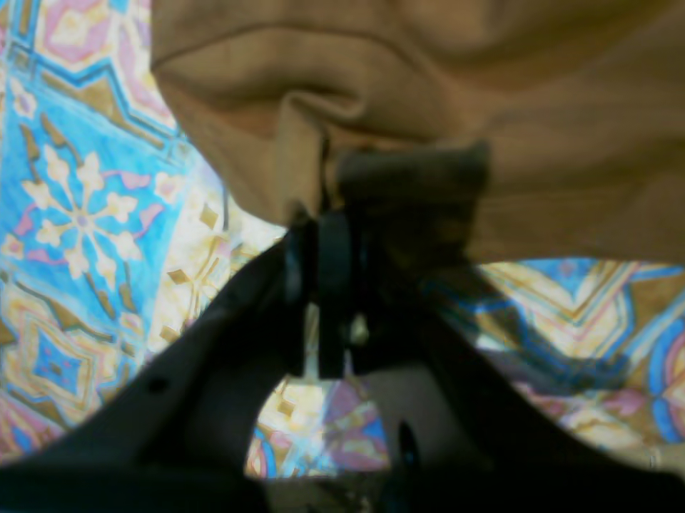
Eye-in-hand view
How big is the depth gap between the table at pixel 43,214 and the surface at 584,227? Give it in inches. About 2.1 in.
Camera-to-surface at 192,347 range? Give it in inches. Depth: 2.7 in.
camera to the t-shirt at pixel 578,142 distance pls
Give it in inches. 4.5 in or so.
